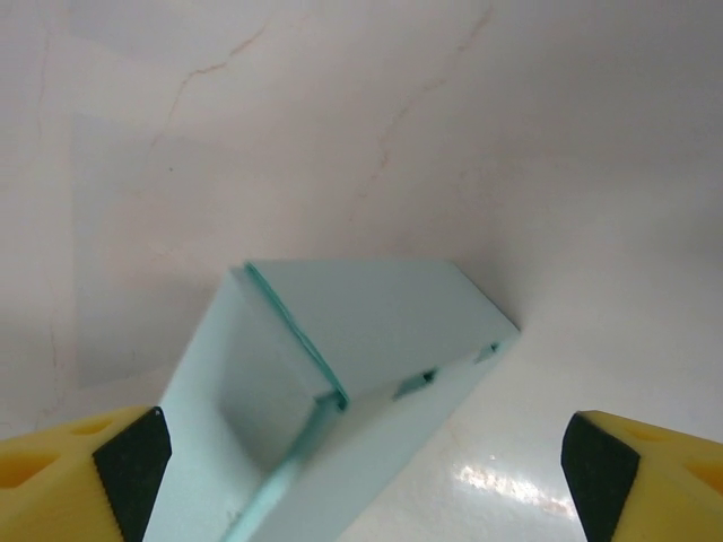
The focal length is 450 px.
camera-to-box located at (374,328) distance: 10.9 centimeters.
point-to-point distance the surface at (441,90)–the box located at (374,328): 11.3 centimeters.
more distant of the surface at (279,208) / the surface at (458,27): The surface at (279,208).
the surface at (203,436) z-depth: 10.6 centimeters.
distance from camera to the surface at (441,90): 17.6 centimeters.
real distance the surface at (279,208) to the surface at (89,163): 21.3 centimeters.
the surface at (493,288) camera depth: 16.8 centimeters.
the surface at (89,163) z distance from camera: 34.6 centimeters.
